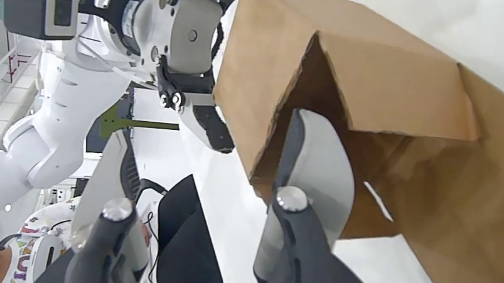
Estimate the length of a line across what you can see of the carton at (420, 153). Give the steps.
Physical size ≈ 9.3 cm
Edge pixels: (357, 237), (479, 77)
Size in pixels = √((479 − 357)² + (237 − 77)²) = 201 px
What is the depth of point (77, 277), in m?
0.067
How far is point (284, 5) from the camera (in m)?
0.129
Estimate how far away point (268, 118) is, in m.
0.135
